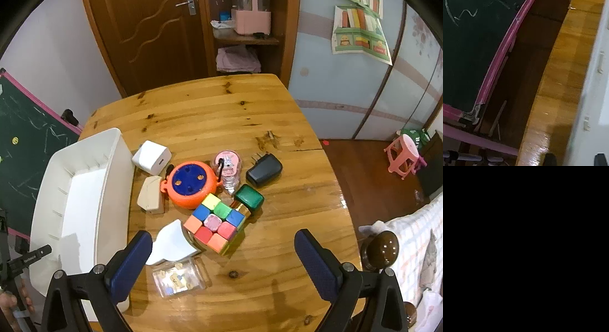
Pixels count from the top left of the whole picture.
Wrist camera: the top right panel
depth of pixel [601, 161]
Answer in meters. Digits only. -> 0.094
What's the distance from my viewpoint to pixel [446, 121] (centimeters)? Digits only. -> 30.5
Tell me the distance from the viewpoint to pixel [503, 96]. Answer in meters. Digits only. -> 0.911
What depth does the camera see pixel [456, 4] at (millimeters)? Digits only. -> 284
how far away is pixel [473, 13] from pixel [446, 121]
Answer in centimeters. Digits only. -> 19.7
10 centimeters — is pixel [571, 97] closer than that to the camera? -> no
